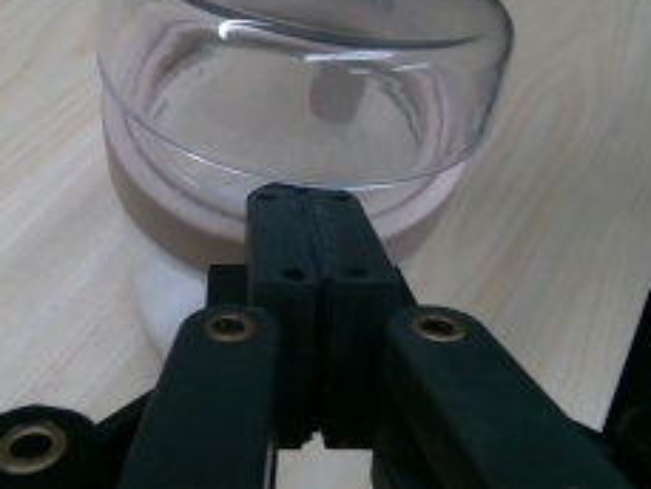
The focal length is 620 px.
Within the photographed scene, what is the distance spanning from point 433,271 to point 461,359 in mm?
156

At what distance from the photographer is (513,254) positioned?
0.236 meters

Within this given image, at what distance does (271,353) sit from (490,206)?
19.0cm

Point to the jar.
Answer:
[308,63]

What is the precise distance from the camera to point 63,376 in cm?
18.3

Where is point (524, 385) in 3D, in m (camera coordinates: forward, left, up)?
(0.068, -0.021, -0.015)

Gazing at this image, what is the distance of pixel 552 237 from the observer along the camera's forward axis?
0.243 m

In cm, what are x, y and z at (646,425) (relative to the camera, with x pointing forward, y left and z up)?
(6.4, -3.1, -1.8)

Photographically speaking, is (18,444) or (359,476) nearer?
(18,444)

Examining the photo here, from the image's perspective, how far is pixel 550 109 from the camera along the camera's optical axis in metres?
0.282

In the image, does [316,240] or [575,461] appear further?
[316,240]

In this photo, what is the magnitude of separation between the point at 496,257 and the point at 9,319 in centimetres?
17.1

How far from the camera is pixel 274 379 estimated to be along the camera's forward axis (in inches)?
2.66

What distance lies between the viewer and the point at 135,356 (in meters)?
0.191

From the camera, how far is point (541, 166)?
0.861ft

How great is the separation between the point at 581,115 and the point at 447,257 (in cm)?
10.5

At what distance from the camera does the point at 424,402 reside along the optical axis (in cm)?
6.7

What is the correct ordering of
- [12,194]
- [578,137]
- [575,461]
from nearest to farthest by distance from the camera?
1. [575,461]
2. [12,194]
3. [578,137]
